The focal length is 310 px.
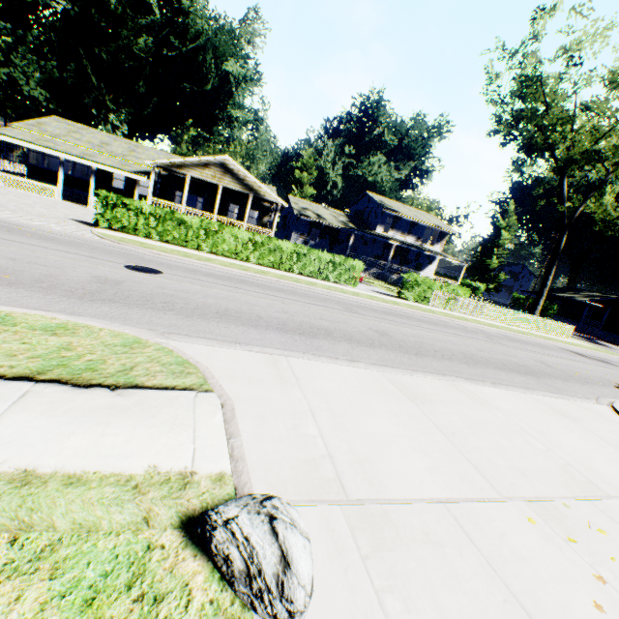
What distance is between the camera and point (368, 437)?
4.16 meters

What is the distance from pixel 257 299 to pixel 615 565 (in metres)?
9.02

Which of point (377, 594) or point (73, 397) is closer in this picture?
point (377, 594)

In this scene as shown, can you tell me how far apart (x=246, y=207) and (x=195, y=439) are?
30.4 metres

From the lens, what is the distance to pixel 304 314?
984 cm

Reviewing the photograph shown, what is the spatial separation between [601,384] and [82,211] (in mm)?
29802

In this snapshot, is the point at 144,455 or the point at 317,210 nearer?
the point at 144,455

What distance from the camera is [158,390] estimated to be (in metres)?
3.80

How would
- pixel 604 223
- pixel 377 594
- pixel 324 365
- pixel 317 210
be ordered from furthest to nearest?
pixel 317 210 → pixel 604 223 → pixel 324 365 → pixel 377 594

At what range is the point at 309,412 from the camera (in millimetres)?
4332

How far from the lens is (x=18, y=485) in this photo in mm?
2252

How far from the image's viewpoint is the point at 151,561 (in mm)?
2105

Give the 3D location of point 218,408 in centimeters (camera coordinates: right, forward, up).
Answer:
(-112, 378, -121)

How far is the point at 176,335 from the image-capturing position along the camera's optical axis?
5707mm

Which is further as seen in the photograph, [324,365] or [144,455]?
[324,365]

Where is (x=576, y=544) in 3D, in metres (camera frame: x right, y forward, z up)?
(2.90, 3.35, -2.54)

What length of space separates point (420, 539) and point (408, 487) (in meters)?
0.63

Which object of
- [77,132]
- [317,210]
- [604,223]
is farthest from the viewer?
[317,210]

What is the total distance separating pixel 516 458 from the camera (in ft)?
15.4

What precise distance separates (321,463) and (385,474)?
776 millimetres

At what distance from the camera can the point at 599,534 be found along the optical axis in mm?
3602

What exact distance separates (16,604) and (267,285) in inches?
459

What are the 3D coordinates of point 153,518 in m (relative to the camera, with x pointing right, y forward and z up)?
(-1.19, 2.36, -1.59)
